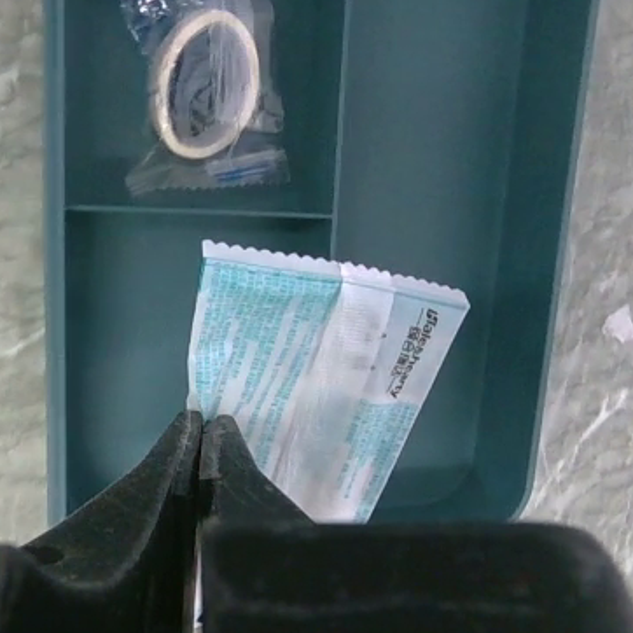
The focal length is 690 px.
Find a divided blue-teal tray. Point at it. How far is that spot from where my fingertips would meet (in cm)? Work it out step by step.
Where the fingertips would meet: pixel (217, 420), depth ≈ 14.9 cm
Divided blue-teal tray: pixel (431, 49), depth ≈ 21.5 cm
Forward = object depth − fingertip depth = 21.5 − 14.9 = 6.6 cm
Right of the fingertips ≈ 6.6 cm
Down from the fingertips ≈ -10.9 cm
Distance = √(forward² + right² + down²) = √(6.6² + 6.6² + (-10.9)²) = 14.4 cm
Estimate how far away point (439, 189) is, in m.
0.227
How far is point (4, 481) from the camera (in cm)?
20.9
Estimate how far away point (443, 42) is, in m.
0.216
